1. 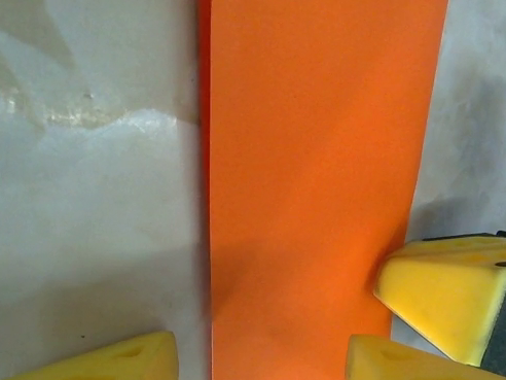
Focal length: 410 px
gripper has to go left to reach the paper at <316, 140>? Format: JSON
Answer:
{"value": false}
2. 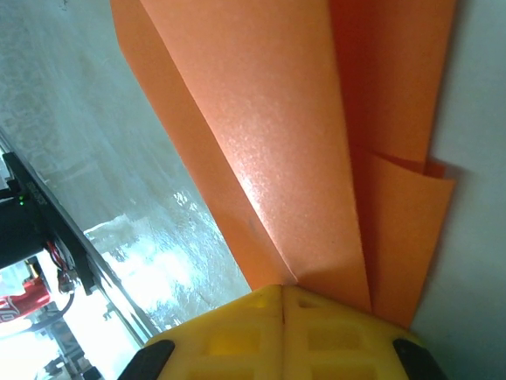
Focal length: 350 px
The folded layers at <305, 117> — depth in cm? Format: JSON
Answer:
{"value_cm": 6.3}
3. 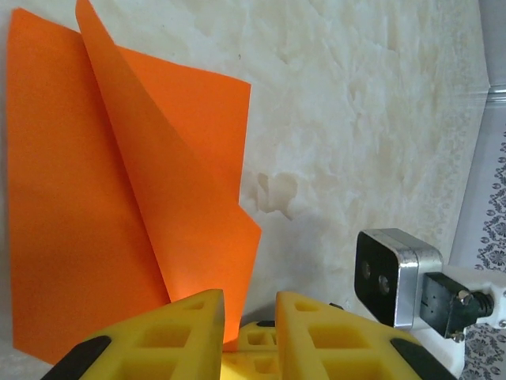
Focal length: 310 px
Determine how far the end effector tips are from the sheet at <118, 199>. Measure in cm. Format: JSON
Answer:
{"value_cm": 6.4}
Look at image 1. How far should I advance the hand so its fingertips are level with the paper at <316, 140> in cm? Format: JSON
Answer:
{"value_cm": 3.7}
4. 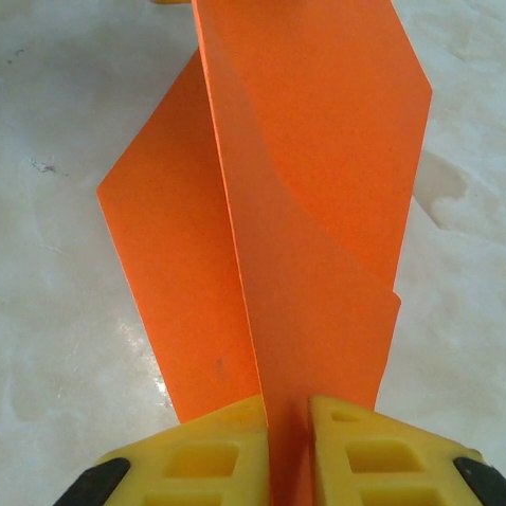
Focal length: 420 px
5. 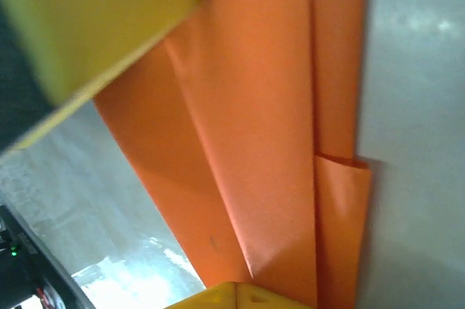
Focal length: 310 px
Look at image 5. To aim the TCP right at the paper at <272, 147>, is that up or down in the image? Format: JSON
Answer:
{"value": "up"}
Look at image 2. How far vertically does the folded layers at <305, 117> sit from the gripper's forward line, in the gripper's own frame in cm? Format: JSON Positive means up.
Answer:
{"up_cm": 5.4}
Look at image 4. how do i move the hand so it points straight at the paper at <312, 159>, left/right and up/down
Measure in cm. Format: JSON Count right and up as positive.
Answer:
{"right_cm": 0.7, "up_cm": 4.1}
